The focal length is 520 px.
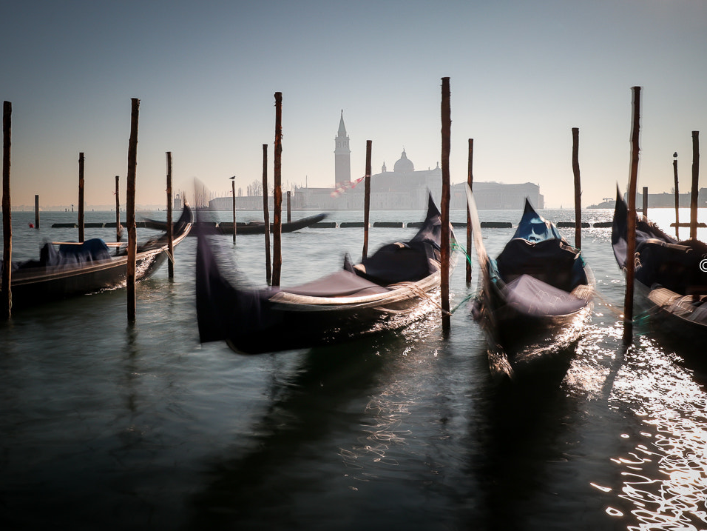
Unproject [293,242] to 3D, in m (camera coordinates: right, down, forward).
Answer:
(-2.60, -1.00, 22.71)

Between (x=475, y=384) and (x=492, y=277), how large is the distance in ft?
2.81

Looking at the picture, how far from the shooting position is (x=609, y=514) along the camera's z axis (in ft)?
7.52

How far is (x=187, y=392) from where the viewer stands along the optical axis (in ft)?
13.1

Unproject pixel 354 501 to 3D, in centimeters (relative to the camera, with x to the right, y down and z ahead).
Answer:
(1, 112, 246)

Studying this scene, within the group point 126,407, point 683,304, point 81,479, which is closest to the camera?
point 81,479

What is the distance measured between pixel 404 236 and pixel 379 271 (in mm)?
22479

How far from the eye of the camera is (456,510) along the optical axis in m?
2.38

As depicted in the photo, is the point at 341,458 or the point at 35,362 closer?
the point at 341,458

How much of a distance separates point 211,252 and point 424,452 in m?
1.83

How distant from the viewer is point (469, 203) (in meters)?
4.69

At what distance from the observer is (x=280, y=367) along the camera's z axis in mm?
4572

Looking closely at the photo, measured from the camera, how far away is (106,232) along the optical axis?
33276 mm

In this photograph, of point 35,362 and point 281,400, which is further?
point 35,362

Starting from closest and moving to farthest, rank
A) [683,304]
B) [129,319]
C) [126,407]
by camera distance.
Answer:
[126,407] → [683,304] → [129,319]

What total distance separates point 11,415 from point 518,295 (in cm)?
377

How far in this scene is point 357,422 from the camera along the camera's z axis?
3351 mm

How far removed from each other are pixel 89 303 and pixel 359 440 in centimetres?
608

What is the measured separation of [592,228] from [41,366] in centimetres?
3652

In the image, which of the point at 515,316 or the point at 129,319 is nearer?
the point at 515,316

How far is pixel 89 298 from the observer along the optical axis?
8.15 meters

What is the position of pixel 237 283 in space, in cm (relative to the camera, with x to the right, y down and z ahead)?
(-80, 12, 360)

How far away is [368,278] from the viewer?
611cm
